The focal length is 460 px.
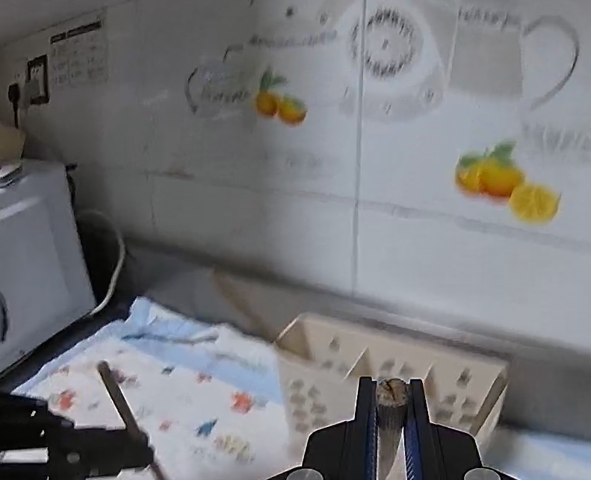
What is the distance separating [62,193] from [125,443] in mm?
495

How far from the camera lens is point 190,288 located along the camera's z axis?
622 millimetres

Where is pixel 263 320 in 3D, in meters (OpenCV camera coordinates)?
(-0.041, 0.099, 0.564)

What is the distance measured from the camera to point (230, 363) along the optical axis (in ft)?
1.883

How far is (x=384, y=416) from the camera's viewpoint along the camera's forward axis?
108 mm

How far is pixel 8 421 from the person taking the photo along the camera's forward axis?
208mm

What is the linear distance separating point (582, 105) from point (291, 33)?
28.7 cm

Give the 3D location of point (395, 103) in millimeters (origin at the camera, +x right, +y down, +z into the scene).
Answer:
(89, -129, 409)

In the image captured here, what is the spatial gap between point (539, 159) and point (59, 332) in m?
0.700

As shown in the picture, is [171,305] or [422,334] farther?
[171,305]

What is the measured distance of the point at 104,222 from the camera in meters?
0.687

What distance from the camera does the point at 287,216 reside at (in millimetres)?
524

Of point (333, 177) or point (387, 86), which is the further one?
point (333, 177)

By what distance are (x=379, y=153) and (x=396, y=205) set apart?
55 millimetres

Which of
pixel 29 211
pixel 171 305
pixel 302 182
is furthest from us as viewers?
pixel 171 305

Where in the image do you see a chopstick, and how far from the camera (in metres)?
[390, 427], 0.107 metres

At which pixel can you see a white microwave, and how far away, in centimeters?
(5, 263), 54.2 centimeters

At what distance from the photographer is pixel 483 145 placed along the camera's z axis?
37.9 centimetres

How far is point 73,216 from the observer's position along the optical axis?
0.636 metres
